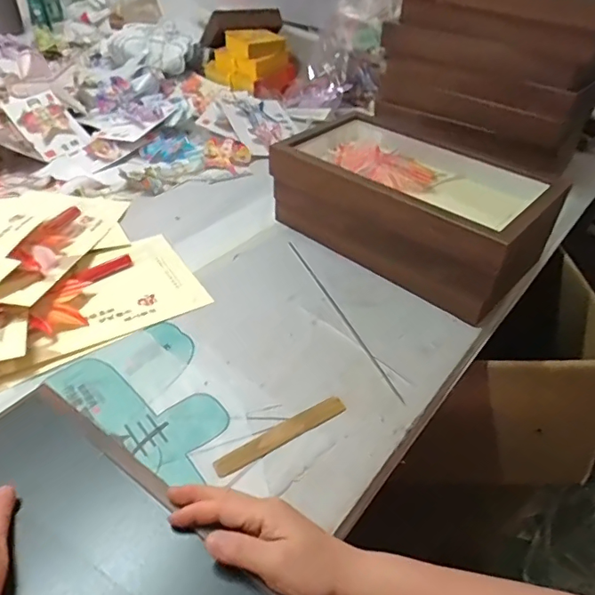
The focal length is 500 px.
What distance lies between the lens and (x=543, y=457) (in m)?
0.721

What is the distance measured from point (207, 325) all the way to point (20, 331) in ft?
0.675

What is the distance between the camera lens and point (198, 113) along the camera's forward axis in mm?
1064

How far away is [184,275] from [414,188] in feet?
1.090

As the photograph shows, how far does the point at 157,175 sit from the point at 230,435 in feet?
1.868

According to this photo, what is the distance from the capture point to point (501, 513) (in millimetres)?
1099

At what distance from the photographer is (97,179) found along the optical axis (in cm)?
87.1

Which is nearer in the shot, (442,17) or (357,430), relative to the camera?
(357,430)

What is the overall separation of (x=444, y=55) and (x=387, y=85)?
0.446 ft

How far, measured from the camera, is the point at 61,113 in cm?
100.6

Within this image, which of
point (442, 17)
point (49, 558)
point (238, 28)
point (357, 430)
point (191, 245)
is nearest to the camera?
point (49, 558)

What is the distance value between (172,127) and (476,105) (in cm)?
58.3

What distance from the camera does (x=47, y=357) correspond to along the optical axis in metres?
0.556

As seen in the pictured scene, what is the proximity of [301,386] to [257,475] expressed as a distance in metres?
0.115

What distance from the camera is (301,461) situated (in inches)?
18.66

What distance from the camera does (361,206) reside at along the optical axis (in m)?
0.651

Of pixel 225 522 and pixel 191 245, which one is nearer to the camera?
pixel 225 522

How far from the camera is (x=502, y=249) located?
0.540 meters

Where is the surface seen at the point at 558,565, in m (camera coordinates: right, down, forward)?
(0.531, 0.544, 1.023)

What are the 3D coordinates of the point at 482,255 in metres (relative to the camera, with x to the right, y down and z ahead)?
(0.203, -0.046, 0.554)

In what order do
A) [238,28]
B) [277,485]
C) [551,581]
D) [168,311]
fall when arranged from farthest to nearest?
[238,28] → [551,581] → [168,311] → [277,485]

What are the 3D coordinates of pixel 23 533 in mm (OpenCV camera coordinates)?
(-205, 177, 375)

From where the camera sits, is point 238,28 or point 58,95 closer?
point 58,95
